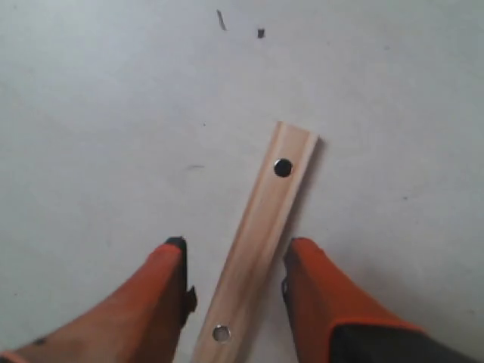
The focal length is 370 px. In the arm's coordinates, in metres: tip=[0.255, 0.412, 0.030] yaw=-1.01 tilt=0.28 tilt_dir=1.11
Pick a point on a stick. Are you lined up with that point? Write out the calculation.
Stick: pixel (266, 219)
Going straight down, the gripper lands at: (249, 237)
Gap right in the picture ≈ 0.007 m
Gap up in the picture ≈ 0.007 m
Picture right, in the arm's axes = (cos(yaw), sin(yaw)) = (cos(-1.01), sin(-1.01)) = (0.532, -0.847)
Picture up, in the arm's axes = (-sin(yaw), cos(yaw)) = (0.847, 0.532)
Move = gap right × picture right + gap up × picture up = 0.007 × (0.532, -0.847) + 0.007 × (0.847, 0.532) = (0.010, -0.002) m
Goal = tip + move = (0.255, 0.412) + (0.010, -0.002) = (0.265, 0.410) m
Distance to move = √(0.010² + (-0.002)²) = 0.010 m
Lined up (within 0.02 m)? 0.010 < 0.02, so yes
